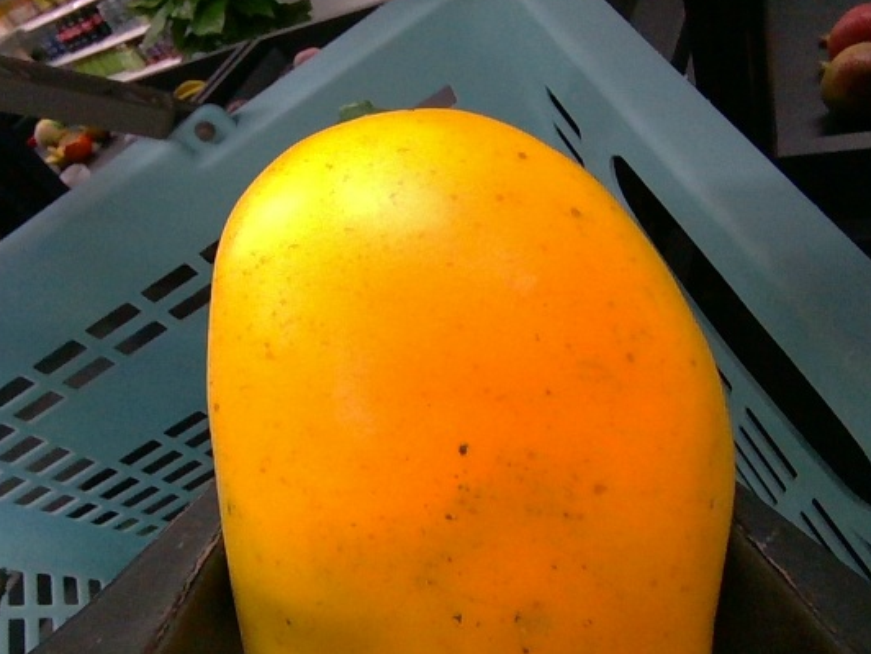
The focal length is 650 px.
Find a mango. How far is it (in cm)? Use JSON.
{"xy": [472, 438], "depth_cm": 6.1}
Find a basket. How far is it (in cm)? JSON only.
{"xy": [53, 446], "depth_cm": 30.0}
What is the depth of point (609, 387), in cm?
6.4
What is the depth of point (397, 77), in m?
0.225
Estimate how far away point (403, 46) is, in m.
0.220
